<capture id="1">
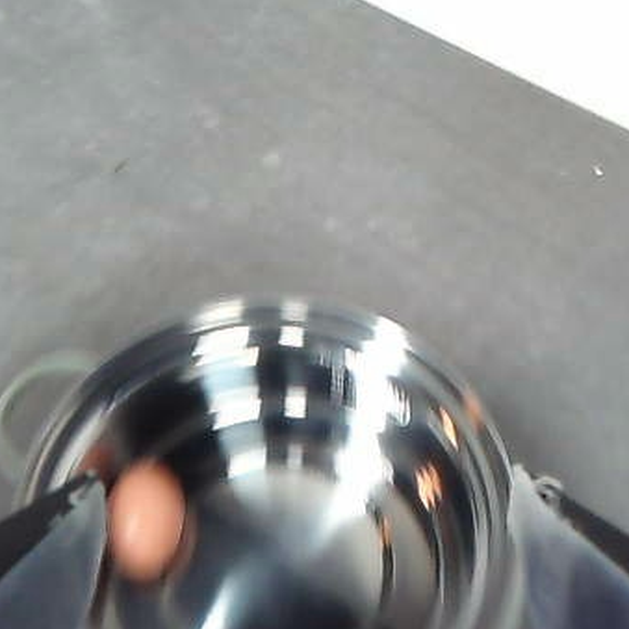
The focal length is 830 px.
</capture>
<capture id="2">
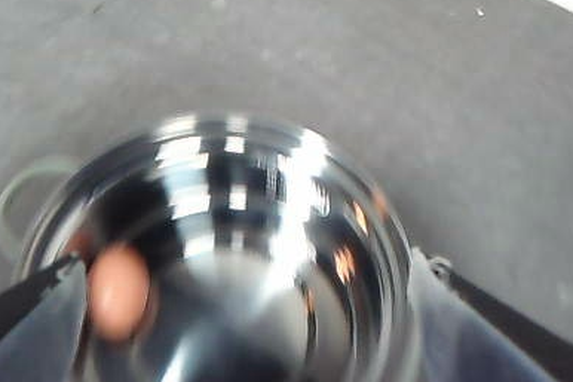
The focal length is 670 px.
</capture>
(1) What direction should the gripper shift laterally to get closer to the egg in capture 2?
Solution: Left
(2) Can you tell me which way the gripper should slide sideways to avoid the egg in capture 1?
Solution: Right
